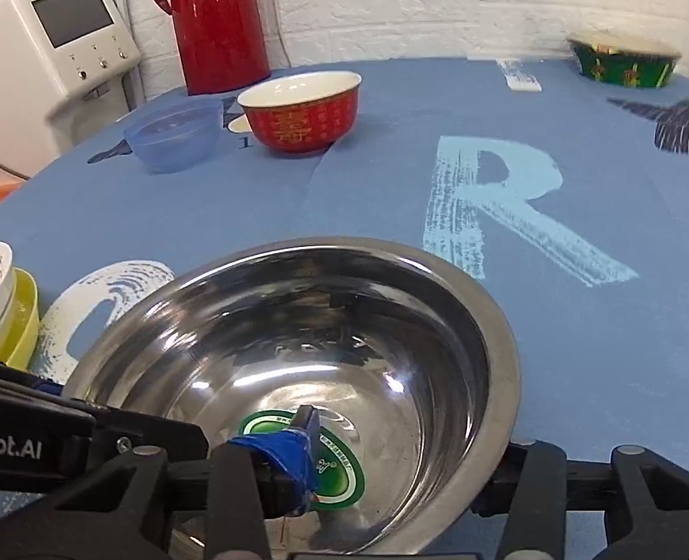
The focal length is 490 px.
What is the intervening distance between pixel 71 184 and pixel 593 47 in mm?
620

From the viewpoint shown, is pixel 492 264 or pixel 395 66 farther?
pixel 395 66

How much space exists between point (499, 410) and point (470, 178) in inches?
10.11

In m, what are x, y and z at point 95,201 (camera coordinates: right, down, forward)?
(-0.228, -0.073, 0.411)

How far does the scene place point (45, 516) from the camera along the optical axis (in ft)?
0.19

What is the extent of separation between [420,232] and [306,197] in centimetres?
9.4

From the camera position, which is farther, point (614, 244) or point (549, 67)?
point (549, 67)

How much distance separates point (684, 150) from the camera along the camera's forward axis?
0.35 m

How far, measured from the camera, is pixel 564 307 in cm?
21.5

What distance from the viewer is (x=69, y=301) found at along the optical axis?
282mm

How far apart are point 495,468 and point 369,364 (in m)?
0.08

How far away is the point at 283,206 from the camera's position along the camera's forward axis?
1.096ft

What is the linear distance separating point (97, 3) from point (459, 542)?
91.5cm

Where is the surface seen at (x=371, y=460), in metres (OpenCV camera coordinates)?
(0.008, 0.054, 0.144)

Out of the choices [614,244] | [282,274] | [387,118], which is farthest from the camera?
[387,118]

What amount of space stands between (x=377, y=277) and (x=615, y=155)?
291mm

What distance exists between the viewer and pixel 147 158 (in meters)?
0.42

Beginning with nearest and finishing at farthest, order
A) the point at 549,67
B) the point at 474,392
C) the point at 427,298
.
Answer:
the point at 474,392 < the point at 427,298 < the point at 549,67

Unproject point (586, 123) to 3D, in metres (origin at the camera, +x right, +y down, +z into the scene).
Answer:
(0.221, -0.148, 0.407)

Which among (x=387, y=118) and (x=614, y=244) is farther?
(x=387, y=118)

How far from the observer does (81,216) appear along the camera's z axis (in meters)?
0.39

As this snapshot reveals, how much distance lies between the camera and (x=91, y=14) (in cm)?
67.4

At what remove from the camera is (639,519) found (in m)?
0.06
